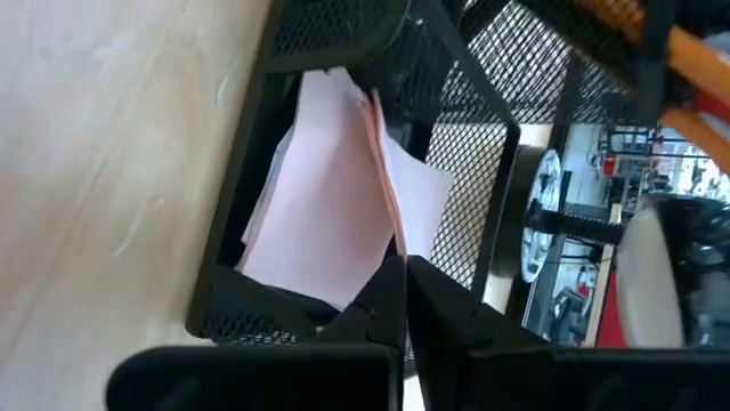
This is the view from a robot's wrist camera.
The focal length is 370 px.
The estimated depth of point 57,354 from the camera is 8.7 centimetres.
From the lens, point 346,316 is about 7.0 centimetres away.
The distance of point 375,46 from point 516,204 is about 22.5 centimetres.
By my estimate, point 516,204 is 29.4 centimetres from the camera.
